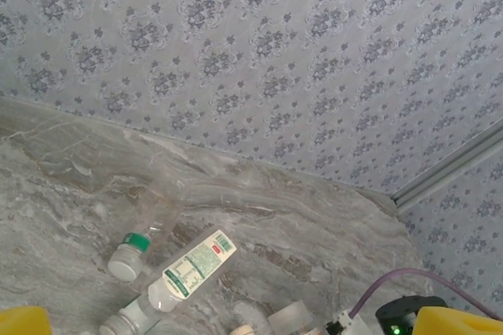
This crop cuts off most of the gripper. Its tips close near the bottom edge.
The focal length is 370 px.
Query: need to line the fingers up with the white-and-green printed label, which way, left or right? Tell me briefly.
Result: left
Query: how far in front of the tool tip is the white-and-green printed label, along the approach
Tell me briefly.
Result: Approximately 11.6 inches.
